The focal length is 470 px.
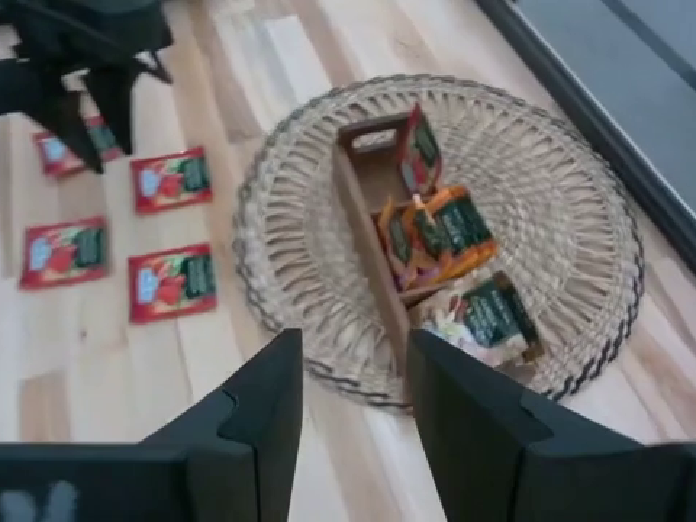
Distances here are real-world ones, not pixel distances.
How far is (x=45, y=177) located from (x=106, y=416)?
10.20 inches

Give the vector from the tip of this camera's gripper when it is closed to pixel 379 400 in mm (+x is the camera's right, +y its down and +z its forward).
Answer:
(22, 89, 255)

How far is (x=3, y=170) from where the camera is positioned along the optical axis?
1.484ft

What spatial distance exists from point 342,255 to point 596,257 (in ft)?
0.746

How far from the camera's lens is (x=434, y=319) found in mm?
348

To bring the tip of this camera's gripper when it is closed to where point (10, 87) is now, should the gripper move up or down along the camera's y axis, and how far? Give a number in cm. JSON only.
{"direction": "up", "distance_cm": 12.8}

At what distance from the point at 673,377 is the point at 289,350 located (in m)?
0.413

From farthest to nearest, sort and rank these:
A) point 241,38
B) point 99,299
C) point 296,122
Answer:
point 241,38 → point 296,122 → point 99,299

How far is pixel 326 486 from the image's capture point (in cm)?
33.7

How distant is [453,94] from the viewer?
53.0 centimetres

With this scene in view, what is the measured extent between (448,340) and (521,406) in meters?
0.272

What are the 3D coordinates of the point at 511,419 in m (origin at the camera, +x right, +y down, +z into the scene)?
(0.022, 0.022, 0.067)

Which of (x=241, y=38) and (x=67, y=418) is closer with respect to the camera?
(x=67, y=418)

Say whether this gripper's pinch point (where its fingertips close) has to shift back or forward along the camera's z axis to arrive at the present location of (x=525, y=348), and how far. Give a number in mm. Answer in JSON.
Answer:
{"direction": "forward", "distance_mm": 200}

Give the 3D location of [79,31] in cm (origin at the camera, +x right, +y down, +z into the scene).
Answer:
(-18.3, -15.7, 30.5)

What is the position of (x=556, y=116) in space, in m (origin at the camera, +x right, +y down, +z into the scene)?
(0.223, -0.156, 0.526)

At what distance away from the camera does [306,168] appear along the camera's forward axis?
1.546 feet

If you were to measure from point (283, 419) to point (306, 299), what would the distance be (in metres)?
0.328

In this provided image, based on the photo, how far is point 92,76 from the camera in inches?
14.64

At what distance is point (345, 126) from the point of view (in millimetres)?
412

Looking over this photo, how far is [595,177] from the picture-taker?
48.3 cm

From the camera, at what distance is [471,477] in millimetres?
75

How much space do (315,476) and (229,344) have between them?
0.401 ft

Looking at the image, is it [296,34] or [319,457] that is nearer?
[319,457]

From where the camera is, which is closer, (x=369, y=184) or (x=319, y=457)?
(x=319, y=457)

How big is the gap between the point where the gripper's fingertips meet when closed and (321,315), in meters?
0.289

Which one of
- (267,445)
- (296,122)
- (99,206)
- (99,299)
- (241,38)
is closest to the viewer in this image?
(267,445)
